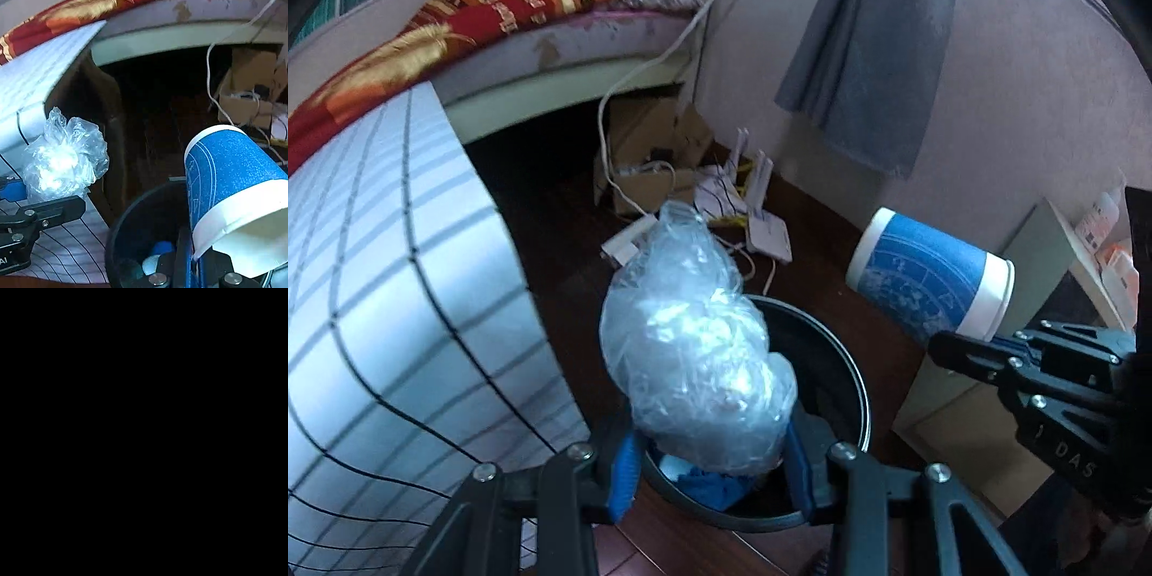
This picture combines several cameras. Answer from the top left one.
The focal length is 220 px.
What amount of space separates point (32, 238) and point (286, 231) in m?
0.153

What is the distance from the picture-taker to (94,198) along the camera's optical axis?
331mm

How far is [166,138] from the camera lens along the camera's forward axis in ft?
2.627

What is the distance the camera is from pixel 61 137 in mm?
166

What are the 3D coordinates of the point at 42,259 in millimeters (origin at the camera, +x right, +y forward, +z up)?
(-261, 445, -258)

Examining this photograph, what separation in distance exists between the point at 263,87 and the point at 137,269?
84.4cm

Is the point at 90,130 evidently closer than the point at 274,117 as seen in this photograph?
Yes

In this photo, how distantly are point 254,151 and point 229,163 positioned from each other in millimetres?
20

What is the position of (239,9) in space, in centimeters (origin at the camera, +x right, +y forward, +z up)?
(30.4, 64.5, 50.1)

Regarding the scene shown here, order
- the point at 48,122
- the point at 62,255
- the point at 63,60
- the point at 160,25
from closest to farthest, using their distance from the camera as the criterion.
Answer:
the point at 48,122
the point at 63,60
the point at 62,255
the point at 160,25

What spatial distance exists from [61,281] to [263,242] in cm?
57.6

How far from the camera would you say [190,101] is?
3.097 ft

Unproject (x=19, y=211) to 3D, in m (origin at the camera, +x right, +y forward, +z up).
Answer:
(-0.081, 0.120, -0.038)

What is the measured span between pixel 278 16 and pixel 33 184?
92.5 centimetres

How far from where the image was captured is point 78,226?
1.194 feet

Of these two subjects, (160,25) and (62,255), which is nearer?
(62,255)

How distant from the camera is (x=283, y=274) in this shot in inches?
14.69

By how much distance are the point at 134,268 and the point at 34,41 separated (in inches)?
29.21

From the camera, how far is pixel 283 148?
0.628 meters

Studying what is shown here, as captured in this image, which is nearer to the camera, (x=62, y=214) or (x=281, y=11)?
(x=62, y=214)

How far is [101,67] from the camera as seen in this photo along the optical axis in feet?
2.641

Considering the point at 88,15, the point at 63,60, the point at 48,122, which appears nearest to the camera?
the point at 48,122

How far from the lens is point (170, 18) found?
26.59 inches
